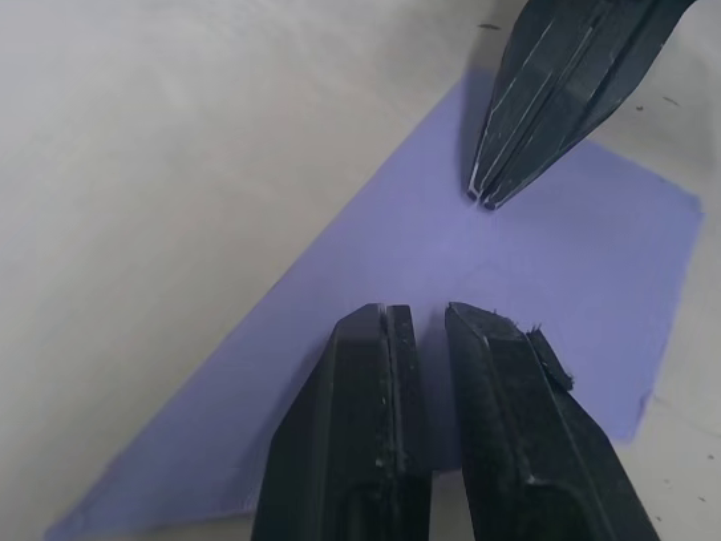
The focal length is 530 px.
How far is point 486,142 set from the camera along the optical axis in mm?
119

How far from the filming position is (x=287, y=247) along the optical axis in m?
0.111

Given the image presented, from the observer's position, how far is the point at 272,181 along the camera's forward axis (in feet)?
0.391

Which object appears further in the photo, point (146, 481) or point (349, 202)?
point (349, 202)

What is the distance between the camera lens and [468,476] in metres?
0.075

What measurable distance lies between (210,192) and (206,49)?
0.045 meters

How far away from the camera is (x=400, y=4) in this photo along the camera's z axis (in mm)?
155

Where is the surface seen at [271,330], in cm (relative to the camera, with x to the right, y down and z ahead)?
(-1.7, 1.1, 10.1)

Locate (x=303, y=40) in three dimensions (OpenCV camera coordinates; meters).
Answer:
(-0.016, -0.063, 0.143)

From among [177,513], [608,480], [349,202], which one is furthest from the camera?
[349,202]

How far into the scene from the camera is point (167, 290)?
10.3 centimetres

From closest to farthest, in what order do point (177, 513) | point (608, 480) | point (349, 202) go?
point (608, 480) → point (177, 513) → point (349, 202)

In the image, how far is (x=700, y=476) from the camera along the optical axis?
10.2cm

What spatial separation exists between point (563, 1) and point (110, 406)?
123 mm

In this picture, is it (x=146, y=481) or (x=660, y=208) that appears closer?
(x=146, y=481)

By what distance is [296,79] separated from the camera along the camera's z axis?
13.6cm

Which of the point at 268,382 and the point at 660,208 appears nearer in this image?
the point at 268,382

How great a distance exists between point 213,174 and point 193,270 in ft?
0.081

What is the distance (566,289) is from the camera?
4.55 inches

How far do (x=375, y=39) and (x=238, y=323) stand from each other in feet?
0.302

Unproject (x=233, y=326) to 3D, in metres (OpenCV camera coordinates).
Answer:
(-0.024, 0.011, 0.101)

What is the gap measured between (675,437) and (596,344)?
24 mm
